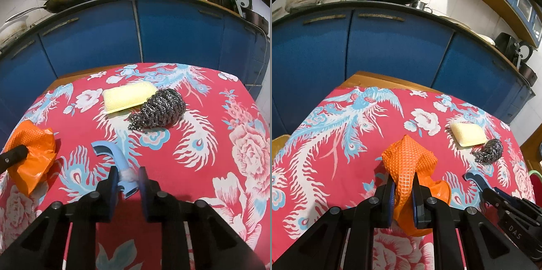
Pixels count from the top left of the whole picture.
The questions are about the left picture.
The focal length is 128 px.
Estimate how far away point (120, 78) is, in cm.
26.0
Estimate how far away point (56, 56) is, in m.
0.38
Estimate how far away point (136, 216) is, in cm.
10.4
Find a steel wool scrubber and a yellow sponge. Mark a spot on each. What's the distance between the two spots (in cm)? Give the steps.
Steel wool scrubber: at (160, 110), depth ≈ 13.6 cm
Yellow sponge: at (128, 96), depth ≈ 17.9 cm
Offset across the image ≈ 4.5 cm
Depth offset = 17.9 − 13.6 = 4.3 cm
Straight-line distance = √(offset across the image² + depth offset²) = √(4.5² + 4.3²) = 6.2 cm
